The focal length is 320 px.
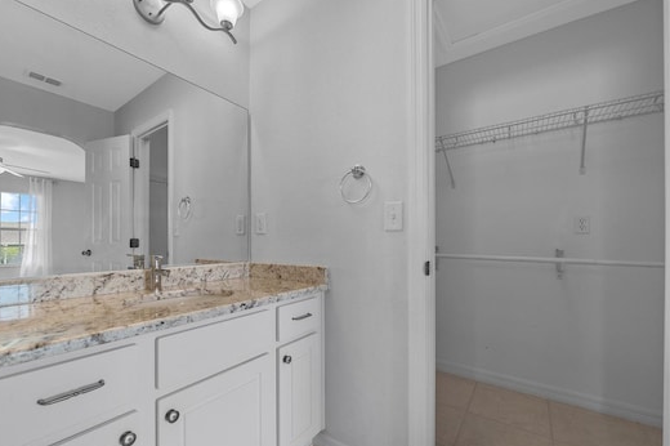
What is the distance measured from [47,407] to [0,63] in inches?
43.9

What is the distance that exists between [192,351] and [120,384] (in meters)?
0.21

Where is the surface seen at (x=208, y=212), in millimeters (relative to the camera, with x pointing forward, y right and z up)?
(1677, -686, 56)

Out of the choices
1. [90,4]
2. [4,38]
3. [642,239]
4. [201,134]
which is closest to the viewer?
[4,38]

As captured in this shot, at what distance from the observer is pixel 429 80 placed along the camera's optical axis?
1409 mm

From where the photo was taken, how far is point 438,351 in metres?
2.63

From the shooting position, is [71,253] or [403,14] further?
[403,14]

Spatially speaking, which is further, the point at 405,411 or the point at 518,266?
the point at 518,266

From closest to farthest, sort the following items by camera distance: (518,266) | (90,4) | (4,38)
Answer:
(4,38), (90,4), (518,266)

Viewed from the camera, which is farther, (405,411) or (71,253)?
(405,411)

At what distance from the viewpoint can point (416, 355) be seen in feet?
4.36

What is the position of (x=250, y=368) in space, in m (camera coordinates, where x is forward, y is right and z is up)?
(1.13, -0.31, -0.53)

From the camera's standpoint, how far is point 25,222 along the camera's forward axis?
1051mm

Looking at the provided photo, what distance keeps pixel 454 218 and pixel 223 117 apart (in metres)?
1.86

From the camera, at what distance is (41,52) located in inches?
43.6

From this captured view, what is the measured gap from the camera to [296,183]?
171 cm

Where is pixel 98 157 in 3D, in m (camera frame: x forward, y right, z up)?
(1.25, -0.97, 0.26)

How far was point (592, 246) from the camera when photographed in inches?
84.2

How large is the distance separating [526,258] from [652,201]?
69 cm

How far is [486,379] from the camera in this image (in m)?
2.42

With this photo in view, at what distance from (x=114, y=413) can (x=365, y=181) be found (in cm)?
121

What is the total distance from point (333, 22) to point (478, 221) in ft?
5.64

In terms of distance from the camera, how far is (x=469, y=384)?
7.86ft
